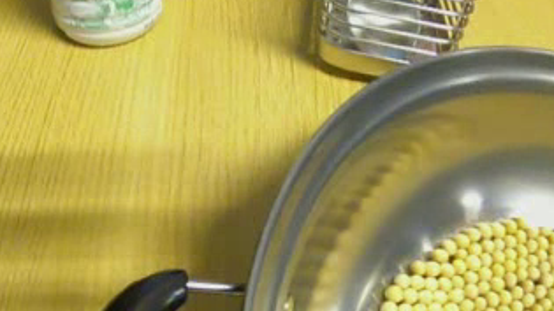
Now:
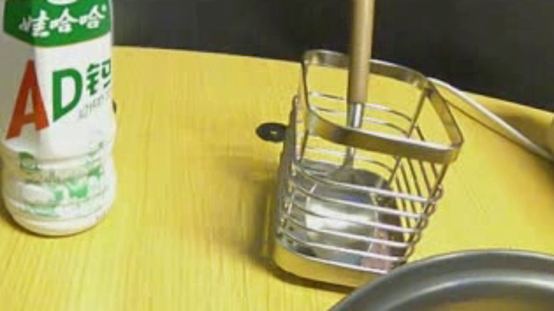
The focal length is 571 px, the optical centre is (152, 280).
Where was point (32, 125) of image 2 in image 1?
out of view
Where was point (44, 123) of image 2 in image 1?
out of view
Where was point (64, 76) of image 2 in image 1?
out of view
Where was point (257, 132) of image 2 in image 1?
out of view
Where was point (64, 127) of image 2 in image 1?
out of view
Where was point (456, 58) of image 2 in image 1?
out of view
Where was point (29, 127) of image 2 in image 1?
out of view
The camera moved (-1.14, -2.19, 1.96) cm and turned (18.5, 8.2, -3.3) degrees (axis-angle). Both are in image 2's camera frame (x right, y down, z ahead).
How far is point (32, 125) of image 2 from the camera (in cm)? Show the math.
Match in image 1: out of view, so can't triangulate
Estimated depth ≈ 23.3 cm
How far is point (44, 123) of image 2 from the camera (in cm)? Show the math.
Match in image 1: out of view, so can't triangulate
Estimated depth ≈ 23.3 cm
